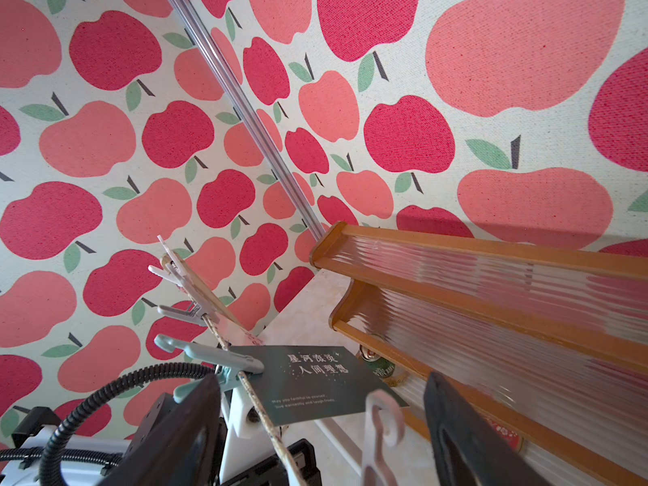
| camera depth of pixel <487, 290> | 12.5 in |
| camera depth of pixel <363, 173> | 24.7 in |
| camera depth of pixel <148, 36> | 25.6 in |
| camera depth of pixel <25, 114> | 22.1 in |
